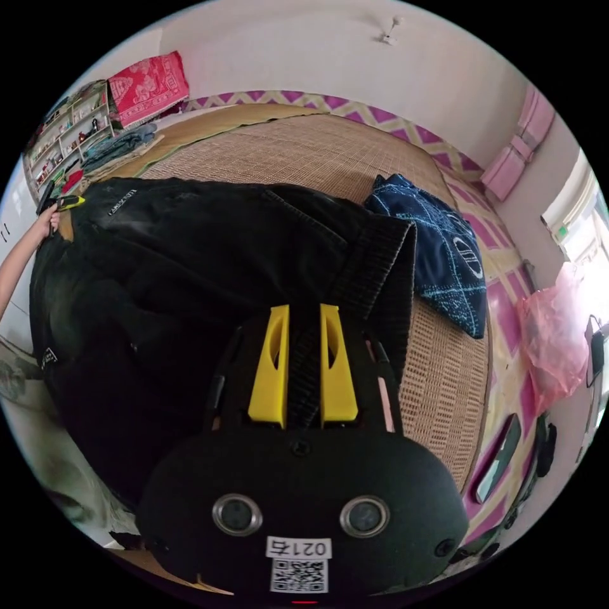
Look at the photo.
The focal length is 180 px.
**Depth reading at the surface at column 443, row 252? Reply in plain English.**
The estimated depth of the surface at column 443, row 252 from the camera is 12.7 inches.

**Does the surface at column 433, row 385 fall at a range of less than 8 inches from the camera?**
No

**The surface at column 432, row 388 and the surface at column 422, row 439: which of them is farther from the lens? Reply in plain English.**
Ranking the surface at column 432, row 388 and the surface at column 422, row 439 by depth, the farther comes out as the surface at column 432, row 388.

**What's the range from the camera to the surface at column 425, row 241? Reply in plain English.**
The distance between the lens and the surface at column 425, row 241 is 12.8 inches.

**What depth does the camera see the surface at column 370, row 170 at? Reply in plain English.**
Measured from the camera, the surface at column 370, row 170 is 22.8 inches away.

